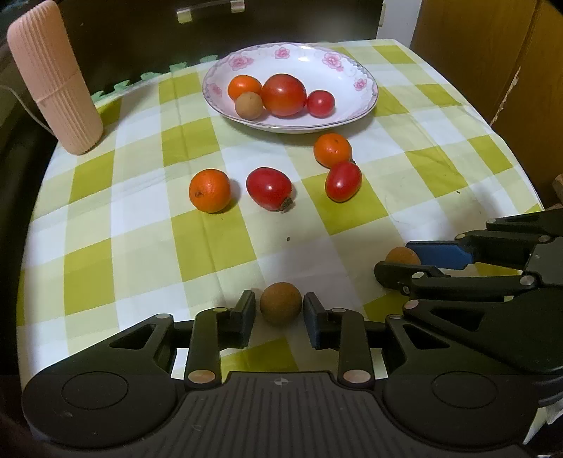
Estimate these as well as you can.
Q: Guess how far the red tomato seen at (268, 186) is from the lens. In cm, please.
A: 18.6
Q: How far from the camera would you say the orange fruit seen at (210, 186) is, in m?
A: 0.180
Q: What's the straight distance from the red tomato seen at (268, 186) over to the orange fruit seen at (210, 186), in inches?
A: 1.6
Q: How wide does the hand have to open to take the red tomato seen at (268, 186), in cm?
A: 3.3
